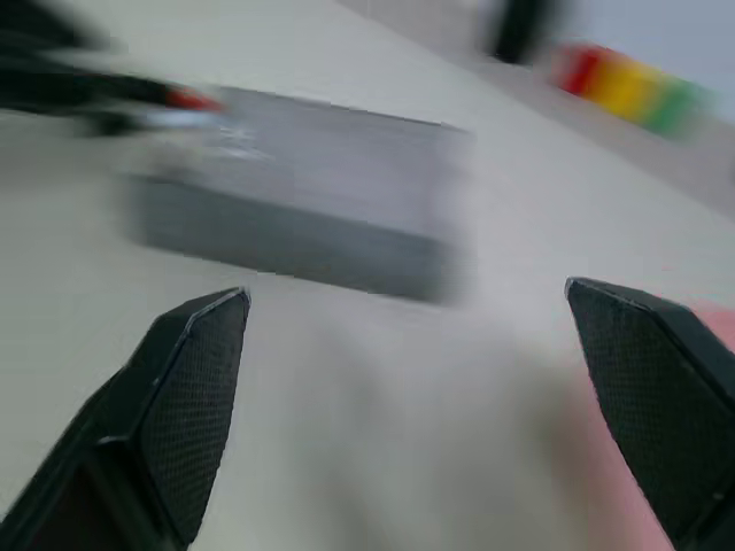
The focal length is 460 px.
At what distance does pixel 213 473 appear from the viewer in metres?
0.078

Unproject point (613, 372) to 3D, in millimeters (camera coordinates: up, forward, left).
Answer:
(-18, 83, -46)

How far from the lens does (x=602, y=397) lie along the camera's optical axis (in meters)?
0.087

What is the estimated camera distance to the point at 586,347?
9.4 cm

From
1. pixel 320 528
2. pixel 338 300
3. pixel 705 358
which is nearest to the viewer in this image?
pixel 705 358

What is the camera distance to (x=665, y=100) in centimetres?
42.9

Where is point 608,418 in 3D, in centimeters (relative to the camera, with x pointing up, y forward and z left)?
(-2.7, 8.5, -4.6)

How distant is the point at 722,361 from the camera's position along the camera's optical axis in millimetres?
63

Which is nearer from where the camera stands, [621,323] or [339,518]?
[621,323]

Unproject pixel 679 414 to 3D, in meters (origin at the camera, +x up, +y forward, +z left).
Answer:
(-0.020, 0.065, -0.046)

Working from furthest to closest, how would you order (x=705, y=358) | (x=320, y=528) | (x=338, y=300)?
(x=338, y=300) > (x=320, y=528) > (x=705, y=358)

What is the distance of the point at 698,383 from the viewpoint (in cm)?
6.2

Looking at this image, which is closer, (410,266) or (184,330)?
(184,330)

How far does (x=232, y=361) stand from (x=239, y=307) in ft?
0.037

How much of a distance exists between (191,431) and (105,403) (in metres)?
0.015

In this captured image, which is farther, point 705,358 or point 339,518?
point 339,518

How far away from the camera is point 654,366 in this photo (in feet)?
0.232

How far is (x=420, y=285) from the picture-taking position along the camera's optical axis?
0.736 feet

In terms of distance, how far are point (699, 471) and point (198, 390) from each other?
0.074 meters

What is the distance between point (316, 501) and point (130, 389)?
10.6 cm

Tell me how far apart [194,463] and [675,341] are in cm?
7.6

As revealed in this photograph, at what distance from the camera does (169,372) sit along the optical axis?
0.063 metres

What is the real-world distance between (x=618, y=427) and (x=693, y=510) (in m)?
0.018
